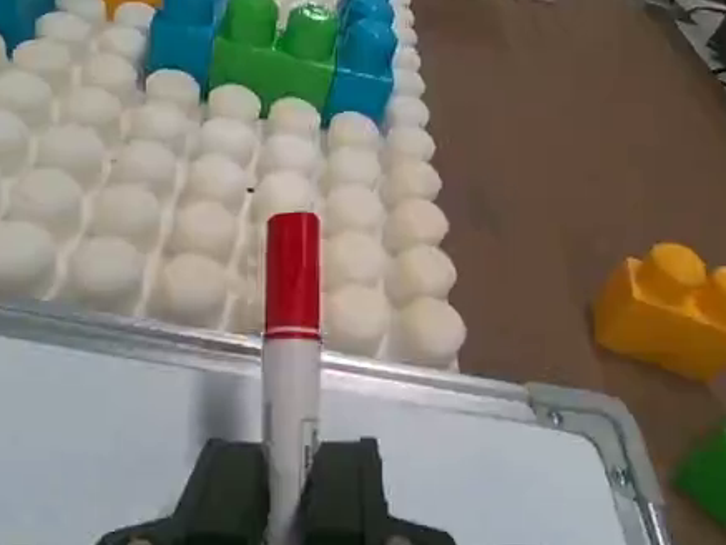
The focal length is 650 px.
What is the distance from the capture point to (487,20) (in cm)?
59.5

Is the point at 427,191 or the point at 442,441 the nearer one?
the point at 442,441

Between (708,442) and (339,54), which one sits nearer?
(708,442)

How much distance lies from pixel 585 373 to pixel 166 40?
263 mm

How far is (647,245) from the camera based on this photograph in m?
0.408

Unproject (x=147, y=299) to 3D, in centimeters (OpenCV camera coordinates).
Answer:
(-7.8, 1.0, 22.8)

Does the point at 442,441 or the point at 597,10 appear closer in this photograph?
the point at 442,441

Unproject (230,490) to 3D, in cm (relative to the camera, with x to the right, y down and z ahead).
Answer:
(-2.5, 4.1, 12.0)

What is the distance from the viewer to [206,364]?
0.221 m

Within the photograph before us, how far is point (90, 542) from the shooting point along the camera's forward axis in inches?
6.85

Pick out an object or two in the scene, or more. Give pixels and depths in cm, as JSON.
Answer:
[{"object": "pen", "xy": [293, 409], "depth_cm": 13.7}]

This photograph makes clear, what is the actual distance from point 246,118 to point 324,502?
0.781 ft

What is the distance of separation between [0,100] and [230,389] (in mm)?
171

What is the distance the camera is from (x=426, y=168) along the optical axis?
12.71 inches

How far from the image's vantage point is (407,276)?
0.886ft

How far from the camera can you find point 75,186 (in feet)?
0.818

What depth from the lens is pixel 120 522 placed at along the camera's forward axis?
0.589 ft

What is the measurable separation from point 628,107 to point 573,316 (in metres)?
0.287
